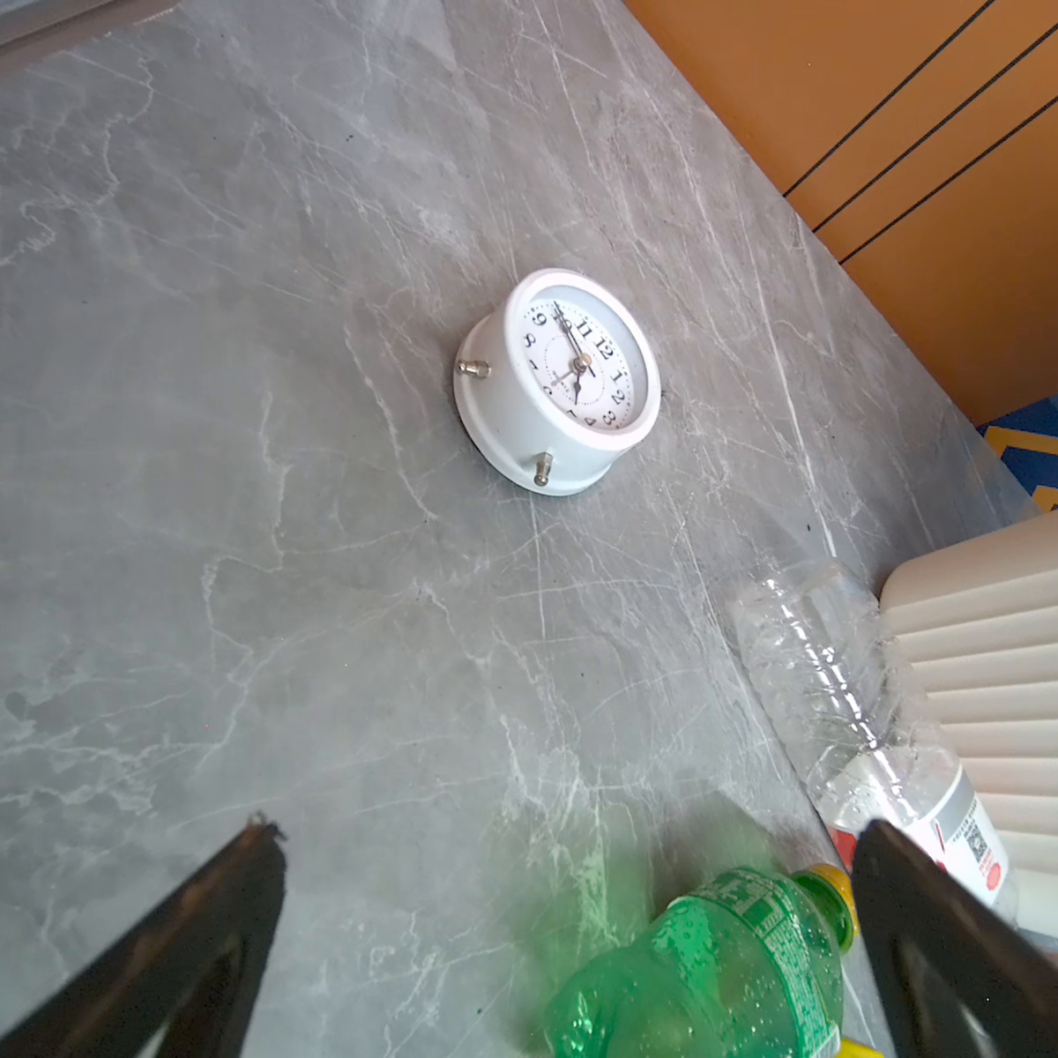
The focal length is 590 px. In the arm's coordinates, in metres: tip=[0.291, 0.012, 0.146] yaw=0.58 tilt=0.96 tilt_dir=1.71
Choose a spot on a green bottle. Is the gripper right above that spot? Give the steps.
Green bottle: at (724, 982)
Spot straight below the gripper: (357, 812)
Offset right in the image ≈ 0.110 m
Offset up in the image ≈ -0.049 m
Image right, in the arm's axes = (cos(yaw), sin(yaw)) = (cos(0.58), sin(0.58)) = (0.836, 0.548)
Image up, in the arm's axes = (-sin(yaw), cos(yaw)) = (-0.548, 0.836)
Move = offset right × image right + offset up × image up = 0.110 × (0.836, 0.548) + (-0.049) × (-0.548, 0.836) = (0.119, 0.019) m
Target = tip + move = (0.291, 0.012) + (0.119, 0.019) = (0.410, 0.031) m
Length of the move = √(0.119² + 0.019²) = 0.121 m
Lined up (within 0.02 m)? 0.121 ≥ 0.02, so no
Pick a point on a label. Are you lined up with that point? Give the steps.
Label: at (759, 897)
Spot straight below the gripper: (357, 812)
Offset right in the image ≈ 0.139 m
Offset up in the image ≈ -0.030 m
Image right, in the arm's axes = (cos(yaw), sin(yaw)) = (cos(0.58), sin(0.58)) = (0.836, 0.548)
Image up, in the arm's axes = (-sin(yaw), cos(yaw)) = (-0.548, 0.836)
Move = offset right × image right + offset up × image up = 0.139 × (0.836, 0.548) + (-0.030) × (-0.548, 0.836) = (0.133, 0.051) m
Target = tip + move = (0.291, 0.012) + (0.133, 0.051) = (0.424, 0.063) m
Length of the move = √(0.133² + 0.051²) = 0.142 m
Lined up (within 0.02 m)? 0.142 ≥ 0.02, so no
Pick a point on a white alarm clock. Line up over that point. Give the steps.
White alarm clock: at (553, 383)
Spot straight below the gripper: (357, 812)
Offset right in the image ≈ 0.051 m
Offset up in the image ≈ 0.152 m
Image right, in the arm's axes = (cos(yaw), sin(yaw)) = (cos(0.58), sin(0.58)) = (0.836, 0.548)
Image up, in the arm's axes = (-sin(yaw), cos(yaw)) = (-0.548, 0.836)
Move = offset right × image right + offset up × image up = 0.051 × (0.836, 0.548) + 0.152 × (-0.548, 0.836) = (-0.041, 0.155) m
Target = tip + move = (0.291, 0.012) + (-0.041, 0.155) = (0.250, 0.167) m
Length of the move = √((-0.041)² + 0.155²) = 0.160 m
Lined up to begin with (within 0.02 m)? 0.160 ≥ 0.02, so no
